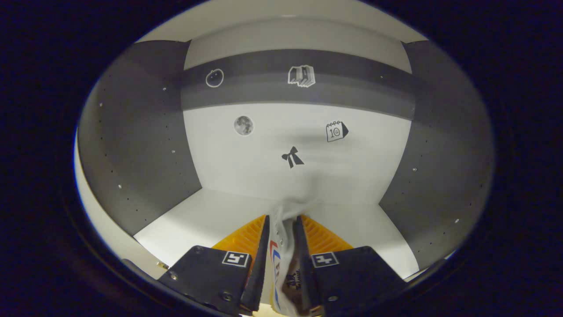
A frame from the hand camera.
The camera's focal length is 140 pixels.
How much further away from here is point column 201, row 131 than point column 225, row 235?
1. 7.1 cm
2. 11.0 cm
1
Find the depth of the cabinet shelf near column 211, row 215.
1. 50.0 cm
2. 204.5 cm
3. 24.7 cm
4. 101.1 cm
3
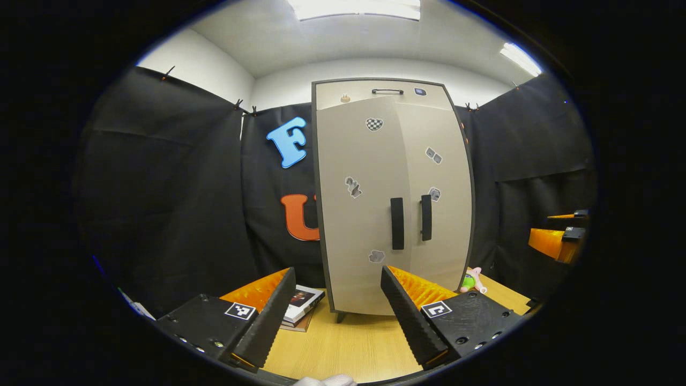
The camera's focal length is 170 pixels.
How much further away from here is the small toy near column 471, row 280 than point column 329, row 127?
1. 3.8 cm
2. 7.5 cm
2
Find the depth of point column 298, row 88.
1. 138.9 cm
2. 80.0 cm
1
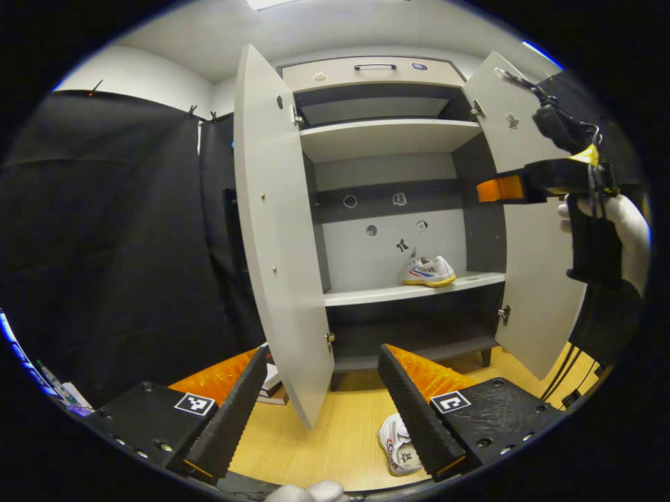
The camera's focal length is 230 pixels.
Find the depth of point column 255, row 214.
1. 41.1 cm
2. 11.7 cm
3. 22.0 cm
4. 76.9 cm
3
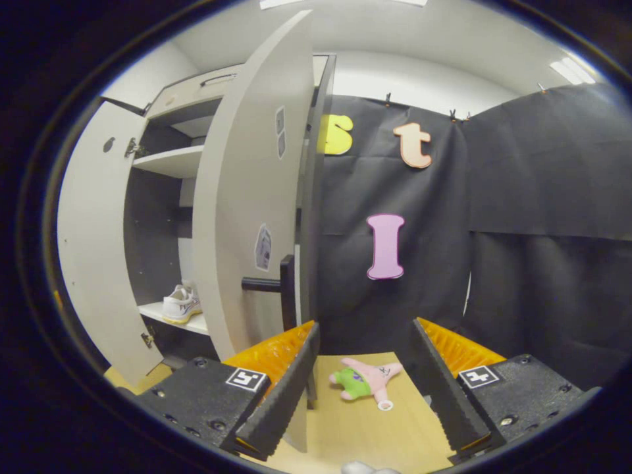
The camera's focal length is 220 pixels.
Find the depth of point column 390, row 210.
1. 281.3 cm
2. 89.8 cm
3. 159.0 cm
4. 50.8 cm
2
